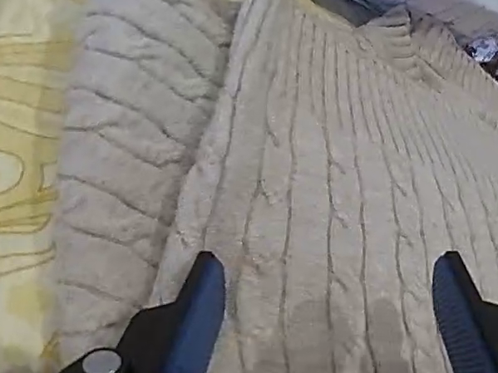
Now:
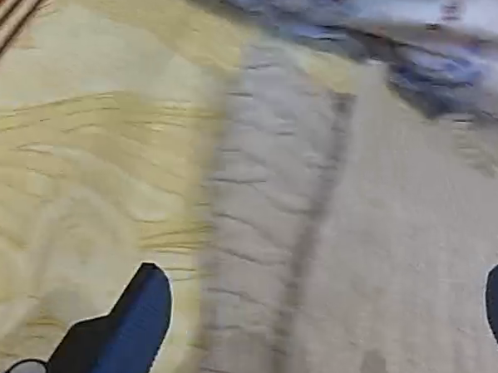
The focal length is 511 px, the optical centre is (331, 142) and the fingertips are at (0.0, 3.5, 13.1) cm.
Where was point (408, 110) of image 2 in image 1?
[327, 15]
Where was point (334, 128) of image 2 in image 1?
[221, 45]
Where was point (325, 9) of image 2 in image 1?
out of view
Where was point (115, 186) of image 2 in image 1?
out of view
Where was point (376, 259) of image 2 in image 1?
[279, 214]
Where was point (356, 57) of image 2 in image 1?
out of view
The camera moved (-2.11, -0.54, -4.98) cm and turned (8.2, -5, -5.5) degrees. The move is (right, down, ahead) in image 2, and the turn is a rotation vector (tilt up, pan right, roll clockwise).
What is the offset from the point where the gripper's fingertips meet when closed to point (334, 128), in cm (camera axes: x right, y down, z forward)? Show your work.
Same point in image 1: (221, 45)
Lens distortion: small
Corrected for the turn = (221, 45) rotated by (-8.2, 5, 5.5) degrees = (274, 112)
Parallax in x = 274 - 334 = -60 px
Pixels from centre = 274 - 331 = -57 px
Depth = (focal length × move right - pixels from centre × move ahead) / parallax = (511 × (-2.11) - (-57) × (-4.98)) / (-60) = (-1078.21 - 283.86) / (-60) = -1362.07 / (-60) = 22.7 cm
Right of the camera = (x - centre x) × depth / focal length = (334 - 331) × 22.7 / 511 = 0.1 cm
Down from the camera = (y - centre y) × depth / focal length = (128 - 142) × 22.7 / 511 = -0.6 cm
Offset = (right, down, depth) - fingertips = (0.1, -0.6, 22.7) - (0.0, 3.5, 13.1) = (0.1, -4.1, 9.6) cm
Is that point where the fingertips would close? no
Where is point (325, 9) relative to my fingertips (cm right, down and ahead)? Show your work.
Same point in image 1: out of view, so can't triangulate
Depth by eye ≈ 24.9 cm
Right of the camera = (x - centre x) × depth / focal length = (325 - 331) × 24.9 / 511 = -0.3 cm
Down from the camera = (y - centre y) × depth / focal length = (9 - 142) × 24.9 / 511 = -6.5 cm
Offset = (right, down, depth) - fingertips = (-0.3, -6.5, 24.9) - (0.0, 3.5, 13.1) = (-0.3, -10.0, 11.8) cm
Is that point where the fingertips would close? no
